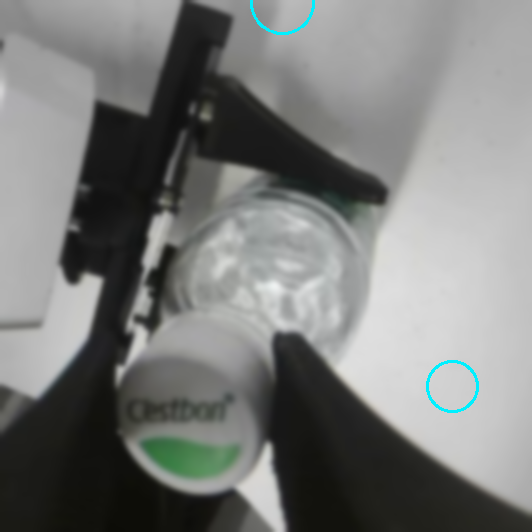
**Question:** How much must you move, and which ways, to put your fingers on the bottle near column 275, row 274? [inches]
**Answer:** right: 0.9, up: 0.2, forward: 1.6

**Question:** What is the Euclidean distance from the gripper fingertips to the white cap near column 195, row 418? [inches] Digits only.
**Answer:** 0.6

